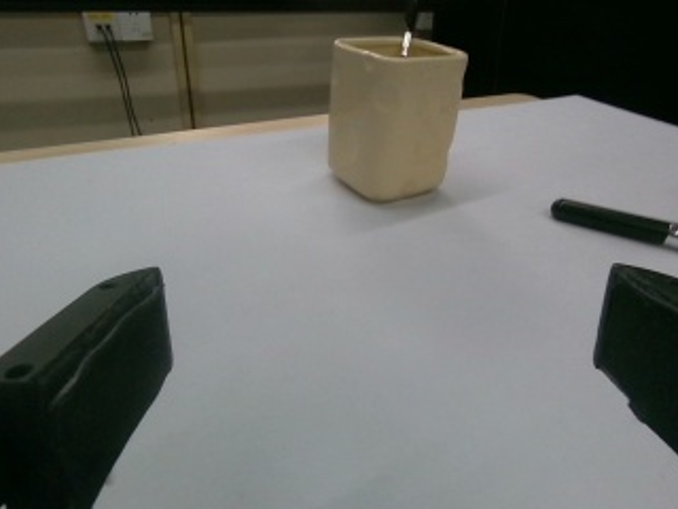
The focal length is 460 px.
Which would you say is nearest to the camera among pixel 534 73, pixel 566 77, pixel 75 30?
pixel 75 30

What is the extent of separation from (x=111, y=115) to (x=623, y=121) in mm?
1309

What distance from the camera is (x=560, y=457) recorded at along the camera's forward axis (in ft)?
0.609

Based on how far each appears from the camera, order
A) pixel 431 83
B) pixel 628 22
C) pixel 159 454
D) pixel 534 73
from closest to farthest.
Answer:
1. pixel 159 454
2. pixel 431 83
3. pixel 628 22
4. pixel 534 73

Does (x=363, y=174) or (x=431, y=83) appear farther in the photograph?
(x=363, y=174)

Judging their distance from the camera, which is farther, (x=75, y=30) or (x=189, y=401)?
(x=75, y=30)

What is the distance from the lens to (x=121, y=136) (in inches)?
54.81

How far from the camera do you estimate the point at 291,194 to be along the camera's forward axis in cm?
36.9

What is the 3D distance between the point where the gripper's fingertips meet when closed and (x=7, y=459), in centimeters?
7.8

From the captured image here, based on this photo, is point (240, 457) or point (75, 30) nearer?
point (240, 457)

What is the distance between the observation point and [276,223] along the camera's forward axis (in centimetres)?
33.0

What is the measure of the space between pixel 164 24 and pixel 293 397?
1.413 m

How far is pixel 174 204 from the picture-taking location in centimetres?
34.3

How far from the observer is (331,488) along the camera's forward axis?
16.9 centimetres

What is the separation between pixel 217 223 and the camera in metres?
0.325

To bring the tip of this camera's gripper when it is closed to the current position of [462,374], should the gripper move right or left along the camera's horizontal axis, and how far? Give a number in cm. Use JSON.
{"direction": "right", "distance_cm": 5.0}

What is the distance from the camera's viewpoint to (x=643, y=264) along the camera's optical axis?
0.314 meters

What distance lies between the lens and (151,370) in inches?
3.28

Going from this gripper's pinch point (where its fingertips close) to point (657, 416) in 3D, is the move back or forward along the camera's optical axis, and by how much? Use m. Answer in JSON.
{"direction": "back", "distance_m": 0.036}

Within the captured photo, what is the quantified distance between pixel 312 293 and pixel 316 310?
0.015m

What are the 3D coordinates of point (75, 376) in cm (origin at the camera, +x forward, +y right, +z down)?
(6.2, -3.6, 1.7)

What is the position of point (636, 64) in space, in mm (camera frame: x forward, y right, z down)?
(1101, 718, -458)

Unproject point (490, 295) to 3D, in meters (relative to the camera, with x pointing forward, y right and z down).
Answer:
(0.273, 0.090, 0.025)

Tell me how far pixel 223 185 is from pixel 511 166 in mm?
273

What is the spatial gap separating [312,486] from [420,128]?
251 mm

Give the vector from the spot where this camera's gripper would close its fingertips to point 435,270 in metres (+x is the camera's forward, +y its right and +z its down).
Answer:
(0.179, 0.052, 0.003)
